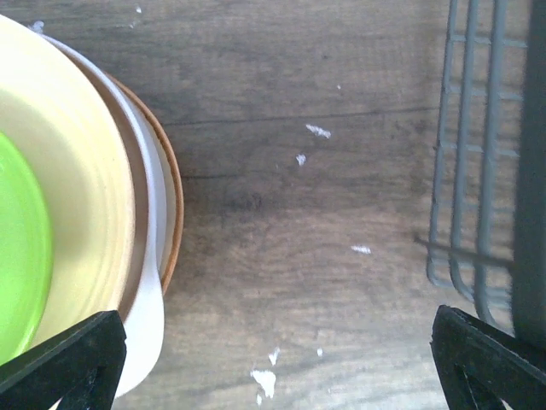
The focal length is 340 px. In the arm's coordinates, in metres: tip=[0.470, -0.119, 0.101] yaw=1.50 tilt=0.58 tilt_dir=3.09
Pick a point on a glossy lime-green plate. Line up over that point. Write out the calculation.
Glossy lime-green plate: at (26, 225)
Spot straight below the gripper: (280, 296)
Error right in the picture ≈ -0.105 m
Error up in the picture ≈ 0.034 m
Picture right, in the arm's axes = (cos(yaw), sin(yaw)) = (cos(1.50), sin(1.50)) = (0.071, 0.997)
Picture up, in the arm's axes = (-sin(yaw), cos(yaw)) = (-0.997, 0.071)
Move = error right * picture right + error up * picture up = -0.105 * (0.071, 0.997) + 0.034 * (-0.997, 0.071) = (-0.041, -0.102) m
Goal = tip + move = (0.470, -0.119) + (-0.041, -0.102) = (0.429, -0.221) m
Length of the move = sqrt((-0.041)^2 + (-0.102)^2) = 0.110 m
Lined up already (within 0.02 m)? 0.110 >= 0.02, so no
